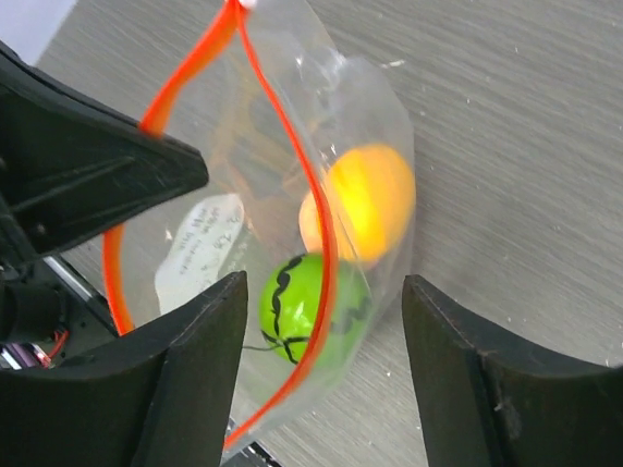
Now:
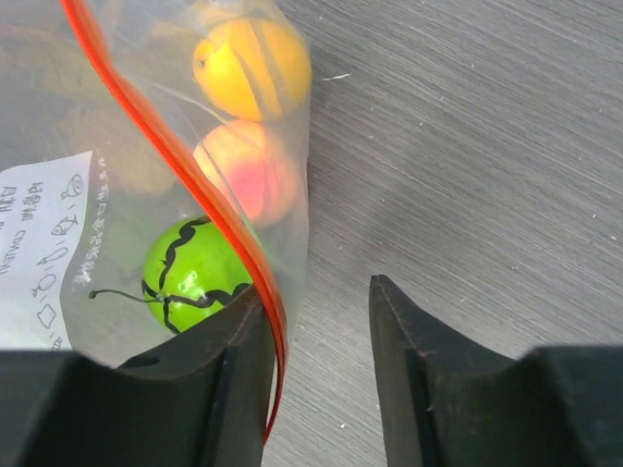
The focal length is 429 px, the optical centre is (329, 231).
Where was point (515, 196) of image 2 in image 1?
[557, 162]
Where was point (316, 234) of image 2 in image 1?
hidden
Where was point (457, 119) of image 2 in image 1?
[502, 96]
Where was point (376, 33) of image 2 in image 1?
[429, 26]
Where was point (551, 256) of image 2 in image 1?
[593, 217]
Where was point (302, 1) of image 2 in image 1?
[365, 3]
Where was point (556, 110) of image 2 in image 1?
[596, 85]
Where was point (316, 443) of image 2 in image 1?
[364, 390]
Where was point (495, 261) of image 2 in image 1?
[538, 222]
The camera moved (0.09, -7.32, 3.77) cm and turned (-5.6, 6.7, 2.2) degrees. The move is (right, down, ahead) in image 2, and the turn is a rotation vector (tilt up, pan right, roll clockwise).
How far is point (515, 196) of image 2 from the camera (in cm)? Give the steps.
Match in image 1: (557, 162)
Lens distortion: small
Without the rotation = (557, 162) rotated by (5.6, -6.7, -2.2) degrees = (497, 115)
Shift in y = 115 - 196 = -81 px
Pixels from centre = 115 - 231 = -116 px
Depth = (focal length · move down - pixels from centre · move ahead) / shift = (429 · (-7.32) - (-116) · 3.77) / (-81) = (-3140.28 - (-437.32)) / (-81) = -2702.96 / (-81) = 33.4 cm
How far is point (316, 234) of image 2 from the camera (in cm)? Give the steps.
Match in image 1: hidden, so can't triangulate
Depth by eye ≈ 36.1 cm
